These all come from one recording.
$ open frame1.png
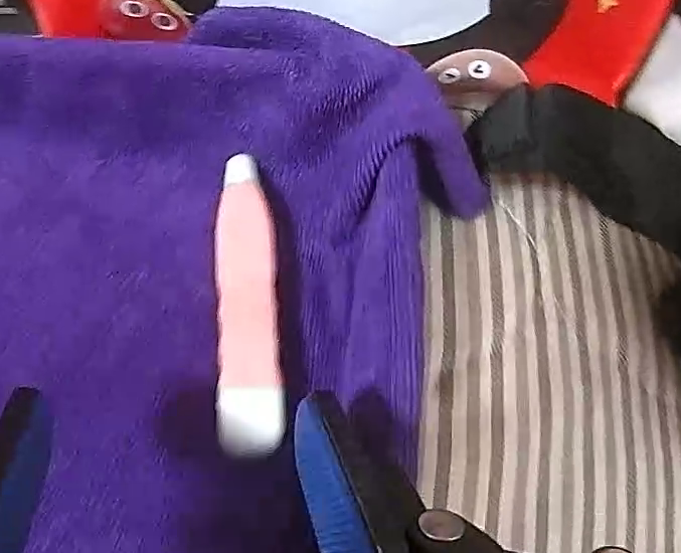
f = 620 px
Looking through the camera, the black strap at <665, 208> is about 199 mm away.
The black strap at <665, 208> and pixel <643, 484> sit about 92 mm from each other.
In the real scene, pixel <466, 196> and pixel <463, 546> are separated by 130 mm, point to point.
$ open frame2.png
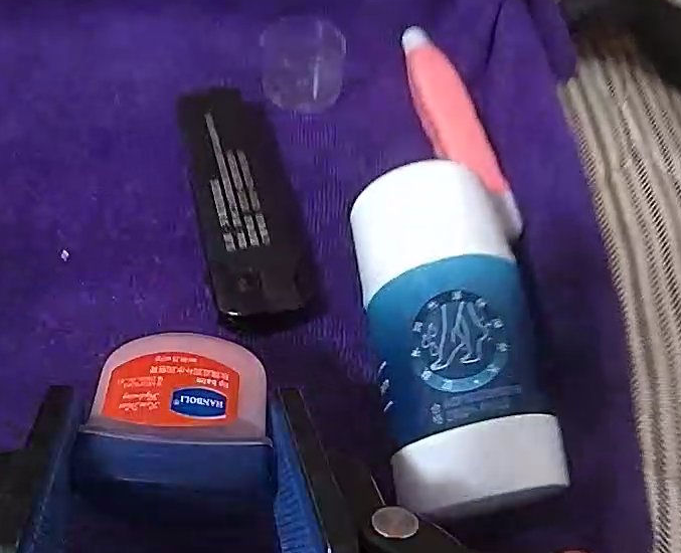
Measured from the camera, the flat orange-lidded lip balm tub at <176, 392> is 108 mm away.
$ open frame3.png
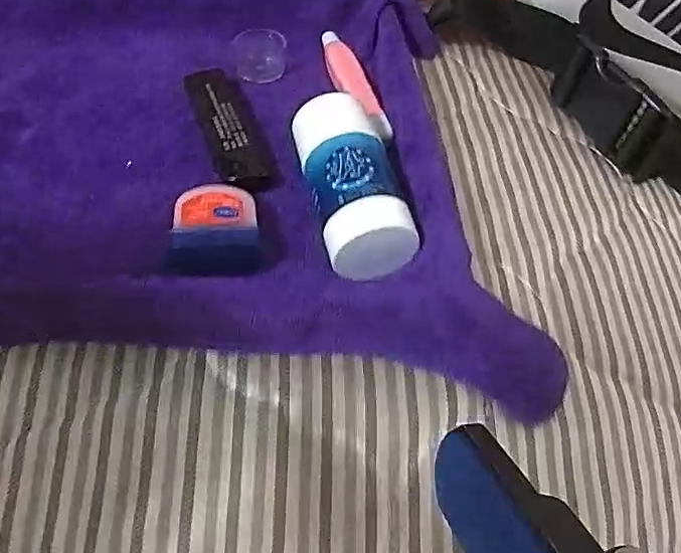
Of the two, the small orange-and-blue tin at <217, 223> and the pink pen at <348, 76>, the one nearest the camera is the small orange-and-blue tin.
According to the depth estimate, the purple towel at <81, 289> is 196 mm from the camera.
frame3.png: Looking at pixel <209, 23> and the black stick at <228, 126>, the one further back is pixel <209, 23>.
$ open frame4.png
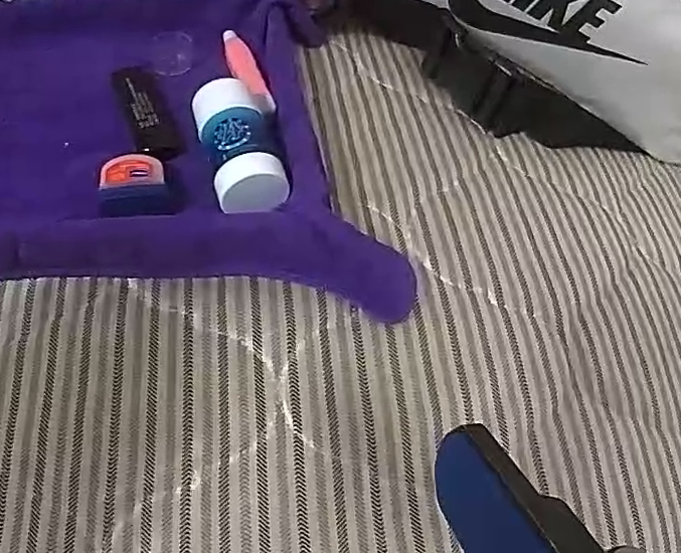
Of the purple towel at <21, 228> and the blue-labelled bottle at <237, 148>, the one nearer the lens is the purple towel.
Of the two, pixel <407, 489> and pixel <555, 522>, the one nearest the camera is pixel <555, 522>.
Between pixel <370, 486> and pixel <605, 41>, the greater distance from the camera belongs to pixel <605, 41>.
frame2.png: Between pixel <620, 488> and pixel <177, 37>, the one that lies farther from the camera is pixel <177, 37>.
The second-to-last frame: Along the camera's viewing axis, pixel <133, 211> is 258 mm out.
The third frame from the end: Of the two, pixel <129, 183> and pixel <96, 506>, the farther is pixel <129, 183>.
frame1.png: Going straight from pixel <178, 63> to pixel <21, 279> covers 79 mm.
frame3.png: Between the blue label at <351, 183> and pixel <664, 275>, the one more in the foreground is the blue label at <351, 183>.
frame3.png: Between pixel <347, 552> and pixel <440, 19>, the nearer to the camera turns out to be pixel <347, 552>.
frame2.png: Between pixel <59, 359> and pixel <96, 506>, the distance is 51 mm.
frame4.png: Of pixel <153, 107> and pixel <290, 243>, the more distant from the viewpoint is pixel <153, 107>.
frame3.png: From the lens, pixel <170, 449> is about 208 mm away.
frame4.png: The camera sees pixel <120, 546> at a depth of 222 mm.
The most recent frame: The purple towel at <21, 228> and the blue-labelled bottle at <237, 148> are 111 mm apart.
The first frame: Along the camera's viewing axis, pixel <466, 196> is 192 mm out.
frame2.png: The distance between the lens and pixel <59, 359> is 142 mm.
